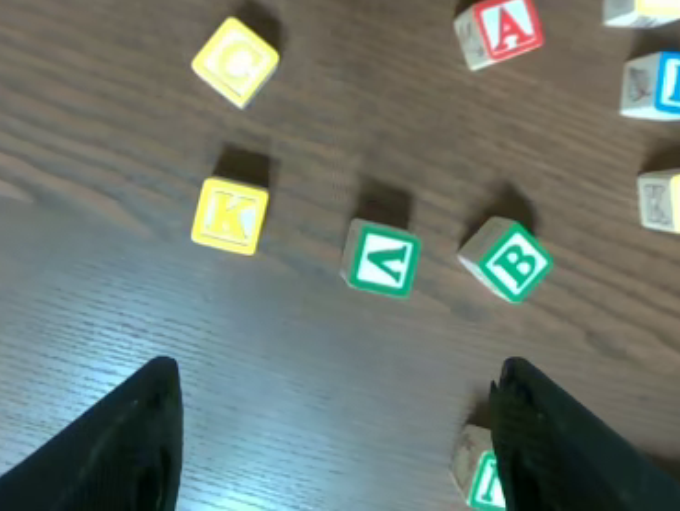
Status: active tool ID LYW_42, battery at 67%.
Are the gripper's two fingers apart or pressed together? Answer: Apart, with the gripper open.
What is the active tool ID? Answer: The active tool ID is LYW_42.
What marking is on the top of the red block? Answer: It has a white letter A on a red background.
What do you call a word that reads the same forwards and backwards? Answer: A word that reads the same in both directions is called a palindrome.
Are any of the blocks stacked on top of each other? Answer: No, none are stacked.
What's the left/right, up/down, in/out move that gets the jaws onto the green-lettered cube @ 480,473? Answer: right by 2.9 inches, down by 7.4 inches and forward by 5.2 inches
